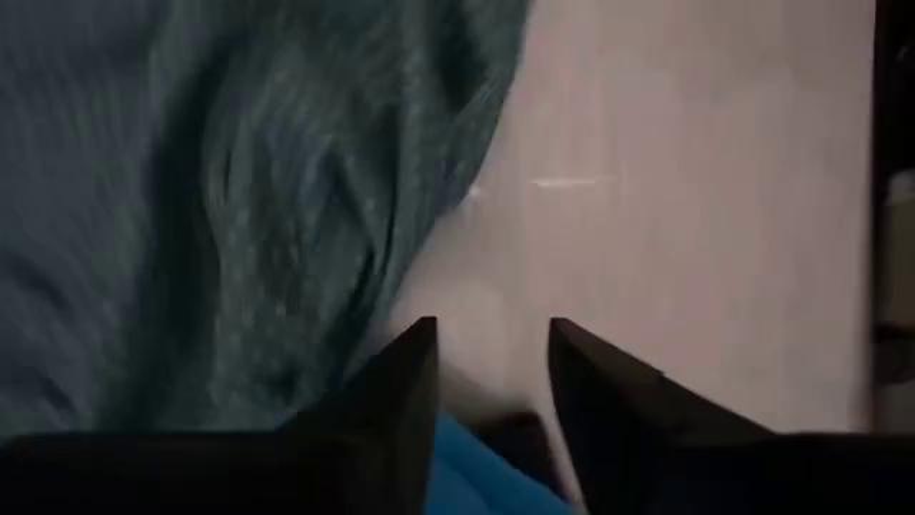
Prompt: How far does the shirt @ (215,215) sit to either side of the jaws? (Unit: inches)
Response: 4.3 in to the left

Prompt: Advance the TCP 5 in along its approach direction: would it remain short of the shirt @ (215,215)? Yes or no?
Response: No

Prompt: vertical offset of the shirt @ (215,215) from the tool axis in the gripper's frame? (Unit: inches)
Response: 0.4 in up

